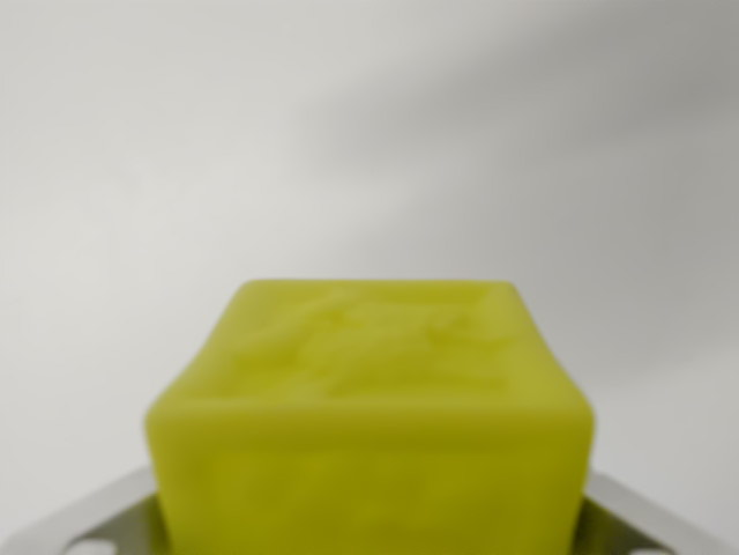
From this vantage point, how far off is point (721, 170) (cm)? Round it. 36 cm.
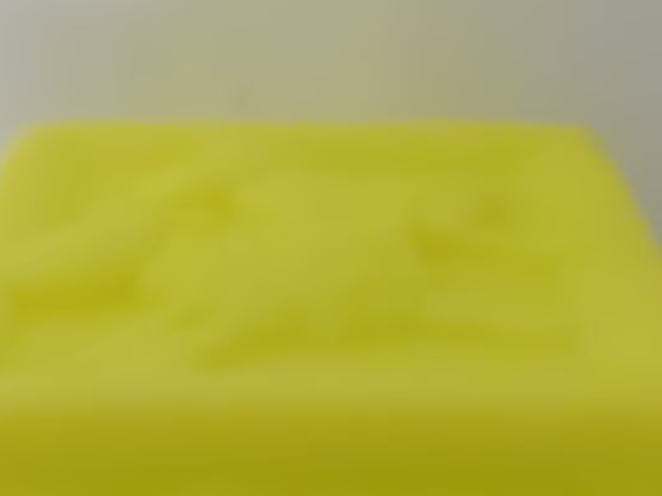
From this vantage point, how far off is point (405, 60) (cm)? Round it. 14 cm.
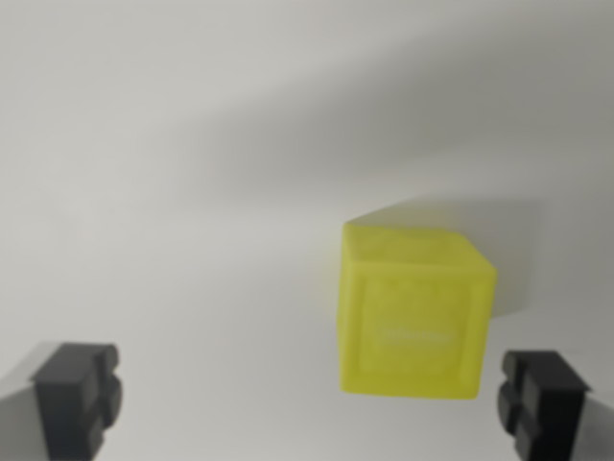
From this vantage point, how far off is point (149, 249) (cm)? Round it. 23 cm.
